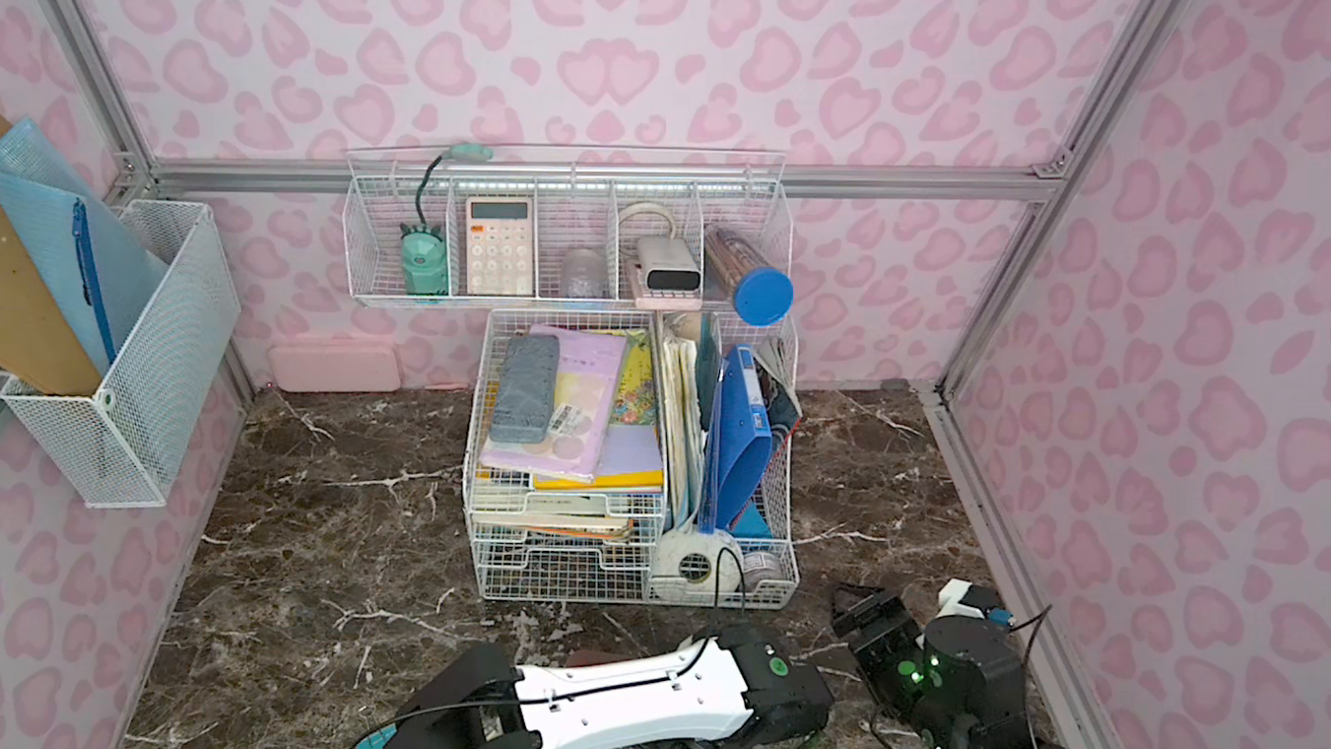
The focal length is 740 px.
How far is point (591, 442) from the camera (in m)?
0.868
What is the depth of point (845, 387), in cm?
124.2
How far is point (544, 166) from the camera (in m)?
0.966
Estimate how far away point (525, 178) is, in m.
0.944
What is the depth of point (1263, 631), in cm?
73.1
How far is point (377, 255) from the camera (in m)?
1.039
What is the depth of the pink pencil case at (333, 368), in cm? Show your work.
True size ≈ 21.6 cm
Endpoints: (267, 368), (399, 368)
Size in the image = 399 - 267 = 132 px
Depth = focal length × true size / size in the image = 740 × 21.6 / 132 = 121.1 cm
